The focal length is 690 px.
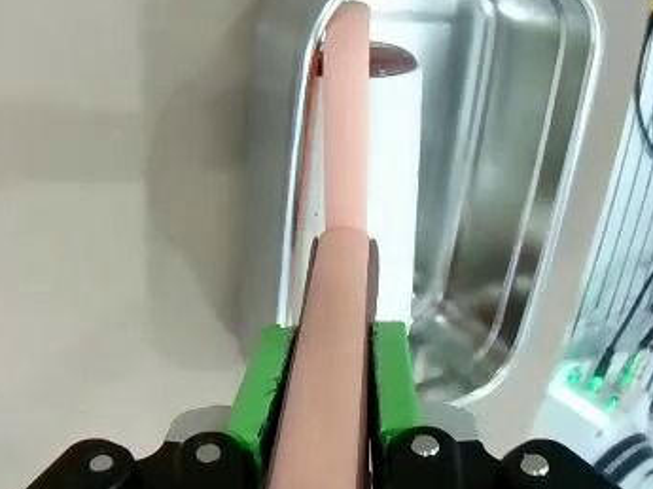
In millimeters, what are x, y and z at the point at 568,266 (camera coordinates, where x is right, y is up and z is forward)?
(145, -15, 396)

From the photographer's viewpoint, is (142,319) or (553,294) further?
(553,294)

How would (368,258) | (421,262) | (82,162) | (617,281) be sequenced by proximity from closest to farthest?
(368,258) → (82,162) → (421,262) → (617,281)

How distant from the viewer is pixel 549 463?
0.106 metres

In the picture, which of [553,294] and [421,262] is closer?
[421,262]

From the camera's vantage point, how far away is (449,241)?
1.051 feet

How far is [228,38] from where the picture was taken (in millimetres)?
224

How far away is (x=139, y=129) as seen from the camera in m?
0.224

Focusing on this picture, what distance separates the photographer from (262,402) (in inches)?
4.91

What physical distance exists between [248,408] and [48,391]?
0.537 ft

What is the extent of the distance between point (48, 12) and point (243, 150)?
8.8cm

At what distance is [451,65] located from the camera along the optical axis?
27.7 cm

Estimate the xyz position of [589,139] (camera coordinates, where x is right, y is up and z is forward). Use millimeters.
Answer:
(144, 55, 353)

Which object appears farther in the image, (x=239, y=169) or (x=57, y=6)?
(x=239, y=169)

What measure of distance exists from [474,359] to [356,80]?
174 mm

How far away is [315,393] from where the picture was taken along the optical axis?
5.00 inches

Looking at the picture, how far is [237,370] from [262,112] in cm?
12.5

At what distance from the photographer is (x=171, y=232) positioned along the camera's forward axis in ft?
0.816

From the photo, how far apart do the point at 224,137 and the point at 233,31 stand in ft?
0.127

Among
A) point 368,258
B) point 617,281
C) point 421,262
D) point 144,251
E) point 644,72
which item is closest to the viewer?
point 368,258

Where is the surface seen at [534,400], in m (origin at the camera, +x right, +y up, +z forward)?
(0.142, -0.109, 0.451)

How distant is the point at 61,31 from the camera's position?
0.637 feet

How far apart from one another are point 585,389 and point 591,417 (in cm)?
4.0
